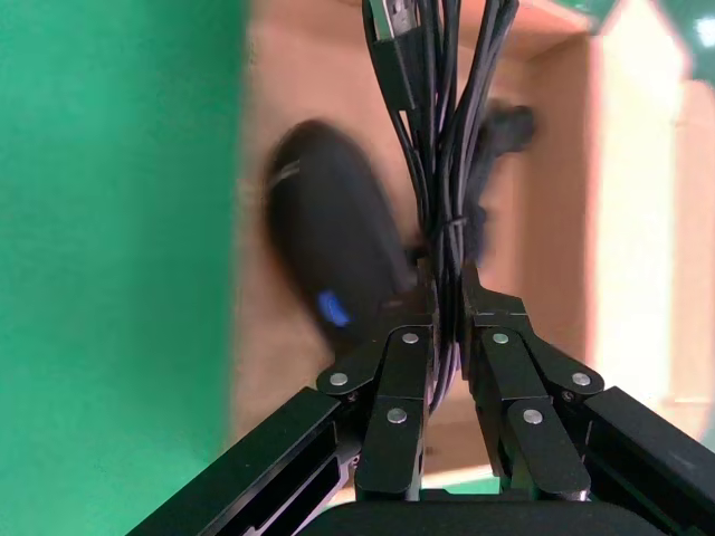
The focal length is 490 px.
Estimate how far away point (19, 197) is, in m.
0.181
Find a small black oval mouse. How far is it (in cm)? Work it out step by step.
Position in the image: (337, 262)
Opposite edges: (281, 262), (387, 202)
Size in pixels = √((387 − 281)² + (262 − 202)²) = 122 px
Physical size ≈ 5.8 cm
Distance = focal length × physical size / size in pixels = 490 × 5.8 / 122 = 23.3 cm
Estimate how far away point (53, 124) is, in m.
0.185
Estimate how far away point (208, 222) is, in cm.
21.3
